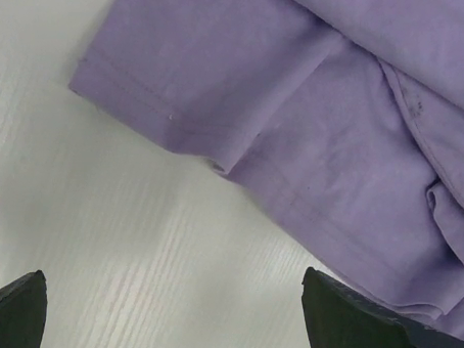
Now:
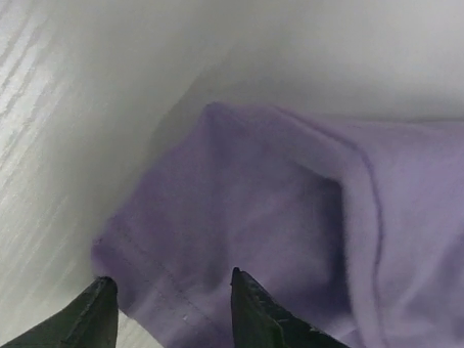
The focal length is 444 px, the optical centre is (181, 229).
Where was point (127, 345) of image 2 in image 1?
[128, 139]
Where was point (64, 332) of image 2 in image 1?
on the gripper
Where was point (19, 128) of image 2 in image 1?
out of view
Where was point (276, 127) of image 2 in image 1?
out of view
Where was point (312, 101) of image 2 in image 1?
out of view
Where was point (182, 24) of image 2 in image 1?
out of view
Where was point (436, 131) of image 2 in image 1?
out of view
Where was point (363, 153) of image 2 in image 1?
out of view
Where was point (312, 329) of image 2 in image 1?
on the gripper
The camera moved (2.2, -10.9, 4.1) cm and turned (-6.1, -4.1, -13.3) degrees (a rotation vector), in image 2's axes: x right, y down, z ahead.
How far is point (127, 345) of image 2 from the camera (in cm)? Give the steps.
In image 1: (128, 139)
Lens distortion: small
Without the rotation = (128, 139) rotated by (6.1, 4.1, 13.3) degrees = (187, 83)
Parallax in y = 83 - 345 = -262 px
Pixels from centre = 83 - 229 = -146 px
Depth = (focal length * move down - pixels from centre * move ahead) / parallax = (444 * (-10.9) - (-146) * 4.1) / (-262) = (-4839.6 - (-598.6)) / (-262) = -4241 / (-262) = 16.2 cm
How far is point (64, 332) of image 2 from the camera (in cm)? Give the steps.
In image 1: it moves with the camera, so can't triangulate
Depth by eye: about 9.3 cm
